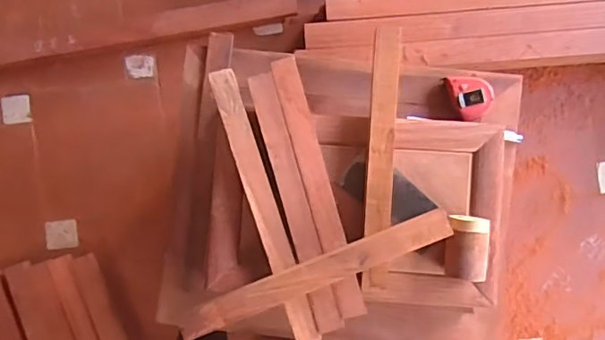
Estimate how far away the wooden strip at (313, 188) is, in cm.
68.8
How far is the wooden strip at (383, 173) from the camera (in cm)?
68.2
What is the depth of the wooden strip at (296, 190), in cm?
68.4
